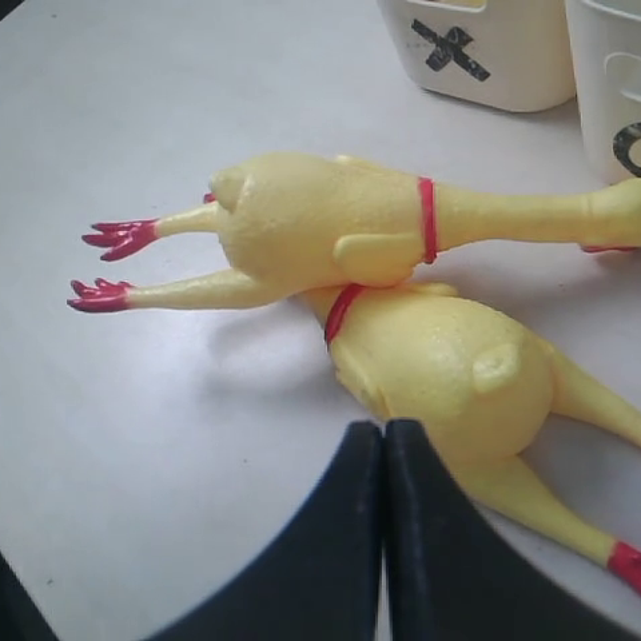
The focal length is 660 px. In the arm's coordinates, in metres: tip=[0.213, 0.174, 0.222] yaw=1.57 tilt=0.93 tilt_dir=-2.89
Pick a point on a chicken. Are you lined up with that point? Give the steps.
Chicken: pixel (426, 354)
Spot straight below the gripper: (528, 605)
Error right in the image ≈ -0.029 m
Error up in the image ≈ 0.103 m
Image right, in the arm's axes = (cos(yaw), sin(yaw)) = (cos(1.57), sin(1.57)) = (0.001, 1.000)
Image up, in the arm's axes = (-sin(yaw), cos(yaw)) = (-1.000, 0.001)
Move = error right × image right + error up × image up = -0.029 × (0.001, 1.000) + 0.103 × (-1.000, 0.001) = (-0.103, -0.029) m
New position = tip + move = (0.213, 0.174) + (-0.103, -0.029) = (0.110, 0.145) m
Length of the move = √((-0.103)² + (-0.029)²) = 0.107 m
Lined up (within 0.02 m)? 0.107 ≥ 0.02, so no
